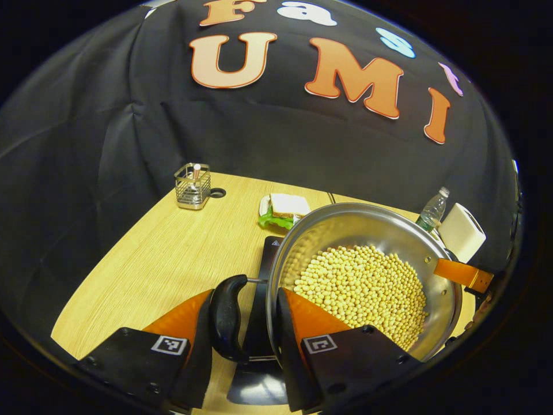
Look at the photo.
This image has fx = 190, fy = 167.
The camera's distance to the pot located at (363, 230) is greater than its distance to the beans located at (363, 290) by 62 millimeters.
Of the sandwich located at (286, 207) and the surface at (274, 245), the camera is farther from the sandwich located at (286, 207).
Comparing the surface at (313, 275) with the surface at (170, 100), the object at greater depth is the surface at (170, 100).
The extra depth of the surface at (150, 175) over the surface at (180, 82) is 199 millimeters.
